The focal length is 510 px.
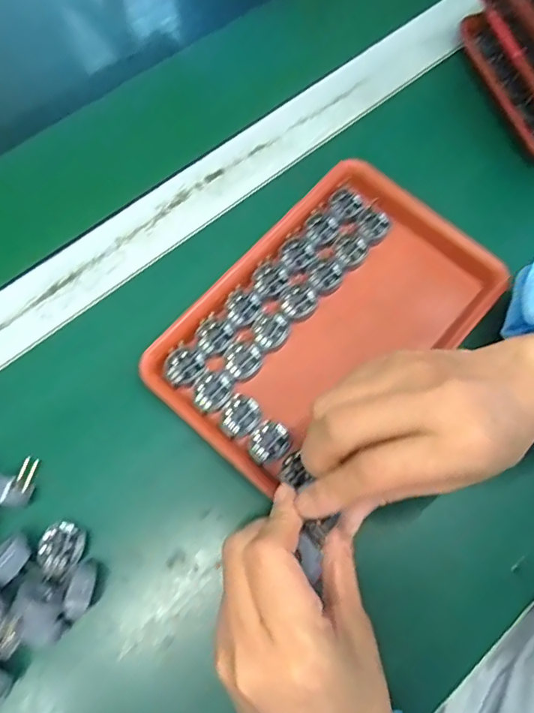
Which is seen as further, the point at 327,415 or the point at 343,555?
the point at 343,555

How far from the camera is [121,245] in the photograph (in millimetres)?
393

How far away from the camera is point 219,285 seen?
0.37 metres

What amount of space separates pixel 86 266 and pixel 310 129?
0.722 ft

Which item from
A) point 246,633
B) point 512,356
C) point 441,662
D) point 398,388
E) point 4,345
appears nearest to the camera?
point 246,633

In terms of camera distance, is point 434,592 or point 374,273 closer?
point 434,592

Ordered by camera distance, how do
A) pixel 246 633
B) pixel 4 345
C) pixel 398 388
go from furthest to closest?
pixel 4 345
pixel 398 388
pixel 246 633

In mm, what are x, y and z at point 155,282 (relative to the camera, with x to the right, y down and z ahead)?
(-93, -62, 431)

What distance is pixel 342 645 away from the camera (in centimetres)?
22.0

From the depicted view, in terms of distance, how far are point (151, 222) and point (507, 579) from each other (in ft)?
1.17

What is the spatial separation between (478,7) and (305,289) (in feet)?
1.00

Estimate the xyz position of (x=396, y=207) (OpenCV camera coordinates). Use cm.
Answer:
(10.1, -11.6, 40.1)

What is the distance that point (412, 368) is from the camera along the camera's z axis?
24.3cm

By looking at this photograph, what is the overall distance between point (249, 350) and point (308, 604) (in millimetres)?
185

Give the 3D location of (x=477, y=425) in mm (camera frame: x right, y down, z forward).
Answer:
(92, 30, 224)

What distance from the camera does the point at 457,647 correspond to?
319mm

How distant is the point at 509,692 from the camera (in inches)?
12.04

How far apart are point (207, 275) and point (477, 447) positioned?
0.956 feet

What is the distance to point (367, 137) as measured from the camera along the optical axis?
520mm

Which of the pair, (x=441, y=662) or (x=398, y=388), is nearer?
(x=398, y=388)

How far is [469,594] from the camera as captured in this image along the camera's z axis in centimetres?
33.4

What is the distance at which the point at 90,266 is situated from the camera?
1.262 ft

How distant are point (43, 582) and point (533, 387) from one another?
0.971 ft
